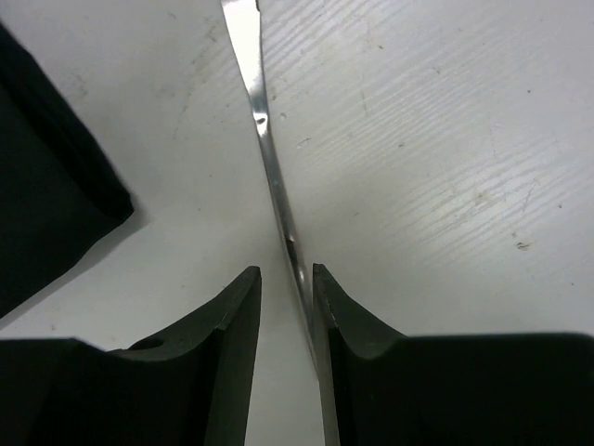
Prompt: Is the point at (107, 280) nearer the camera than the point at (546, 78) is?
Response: no

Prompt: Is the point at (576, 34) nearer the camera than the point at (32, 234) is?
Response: yes

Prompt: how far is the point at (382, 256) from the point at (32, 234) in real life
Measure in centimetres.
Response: 16.3

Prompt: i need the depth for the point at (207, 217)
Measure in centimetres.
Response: 17.1

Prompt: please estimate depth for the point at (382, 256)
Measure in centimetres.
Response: 17.0

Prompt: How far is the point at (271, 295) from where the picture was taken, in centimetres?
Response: 17.9

